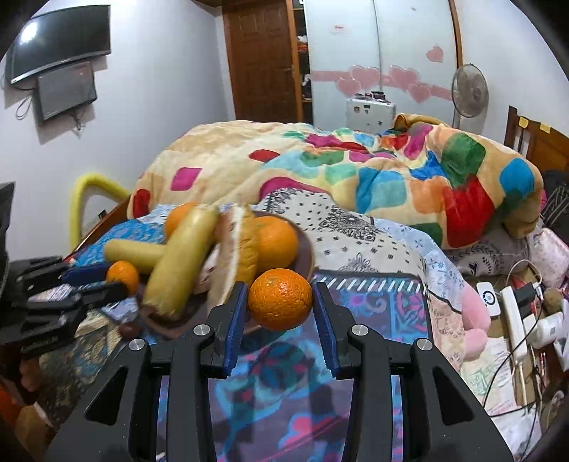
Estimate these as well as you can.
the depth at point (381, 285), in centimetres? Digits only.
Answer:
19.2
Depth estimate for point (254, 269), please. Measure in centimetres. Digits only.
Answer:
16.1
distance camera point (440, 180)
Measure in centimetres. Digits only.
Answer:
40.5
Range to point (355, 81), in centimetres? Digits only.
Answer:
144.9
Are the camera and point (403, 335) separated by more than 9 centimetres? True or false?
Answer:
true
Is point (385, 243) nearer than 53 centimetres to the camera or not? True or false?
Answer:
true
